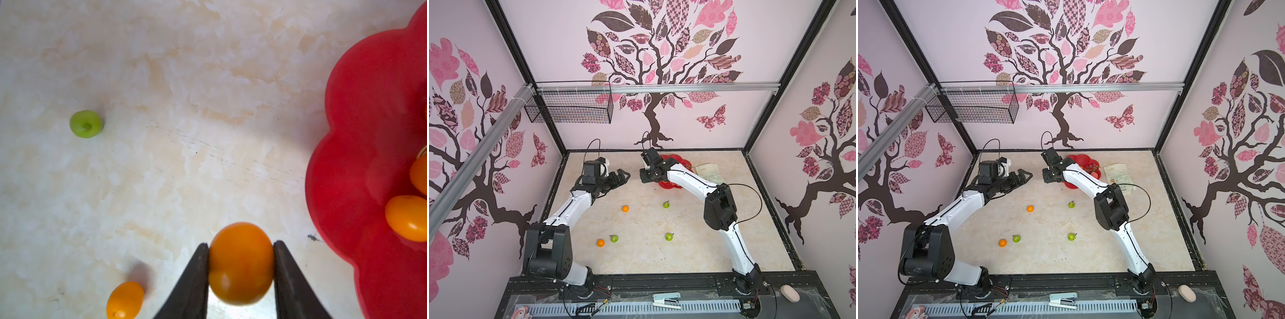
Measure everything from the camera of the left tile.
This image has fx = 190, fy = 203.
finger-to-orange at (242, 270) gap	0.016 m
